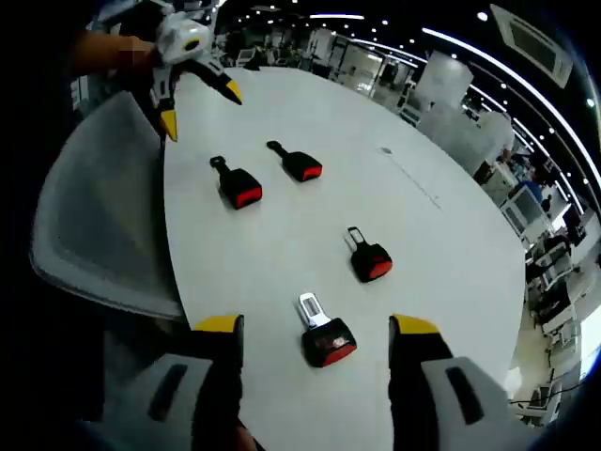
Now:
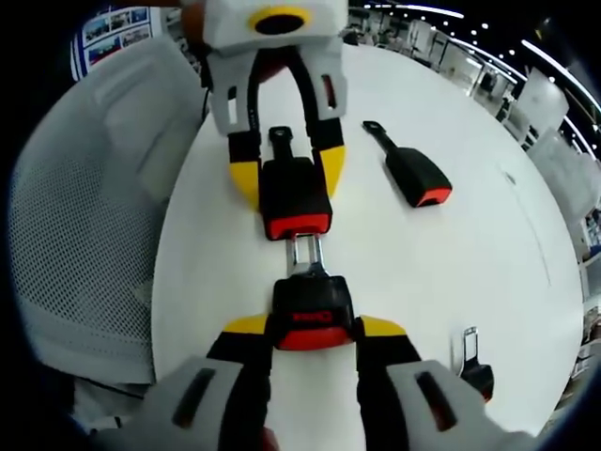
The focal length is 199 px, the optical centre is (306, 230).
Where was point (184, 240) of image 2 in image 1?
[187, 163]
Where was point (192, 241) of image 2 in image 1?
[193, 163]
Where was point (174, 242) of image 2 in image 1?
[180, 166]
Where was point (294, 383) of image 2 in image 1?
[265, 219]
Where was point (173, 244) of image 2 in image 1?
[180, 167]
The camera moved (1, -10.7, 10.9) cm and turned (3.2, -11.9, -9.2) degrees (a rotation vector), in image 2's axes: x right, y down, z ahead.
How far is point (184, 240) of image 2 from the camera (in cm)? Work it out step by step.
In image 1: (187, 163)
Lens distortion: too large to triangulate
Estimated depth ≈ 15.0 cm
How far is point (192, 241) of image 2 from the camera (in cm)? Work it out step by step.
In image 1: (193, 163)
Lens distortion: too large to triangulate
Estimated depth ≈ 15.0 cm
